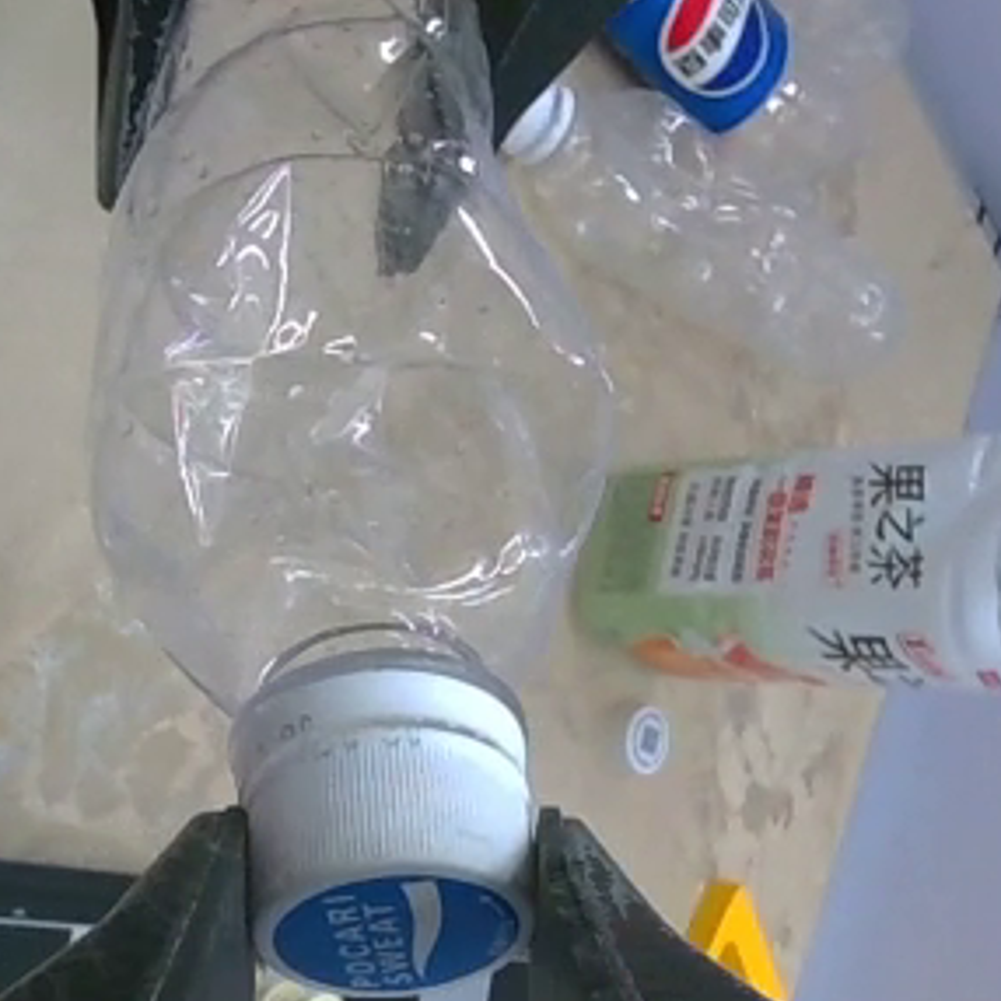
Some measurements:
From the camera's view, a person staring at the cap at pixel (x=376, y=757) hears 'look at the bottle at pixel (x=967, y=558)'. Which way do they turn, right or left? right
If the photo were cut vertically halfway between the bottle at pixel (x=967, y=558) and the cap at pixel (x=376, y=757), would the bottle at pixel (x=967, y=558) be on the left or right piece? right
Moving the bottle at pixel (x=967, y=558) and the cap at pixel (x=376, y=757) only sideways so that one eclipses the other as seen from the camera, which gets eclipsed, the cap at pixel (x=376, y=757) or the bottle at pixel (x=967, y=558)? the bottle
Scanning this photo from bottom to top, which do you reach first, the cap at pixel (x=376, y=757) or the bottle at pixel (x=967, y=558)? the cap
